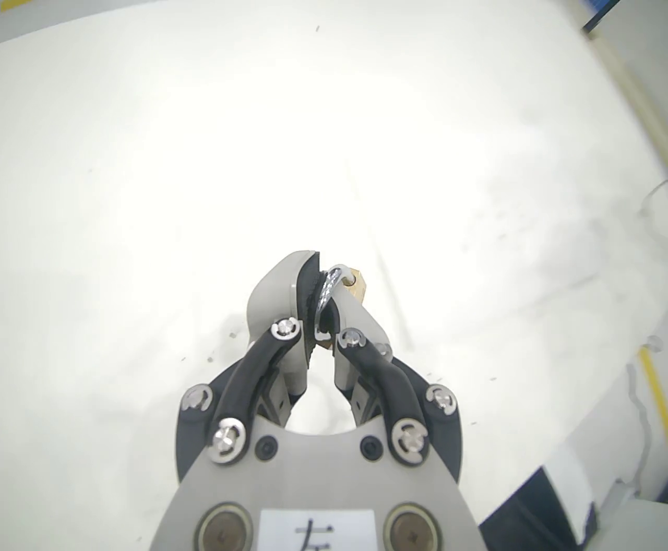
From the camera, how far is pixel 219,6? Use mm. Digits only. 233
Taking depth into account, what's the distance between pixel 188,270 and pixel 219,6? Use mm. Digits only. 275
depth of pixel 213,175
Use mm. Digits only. 211
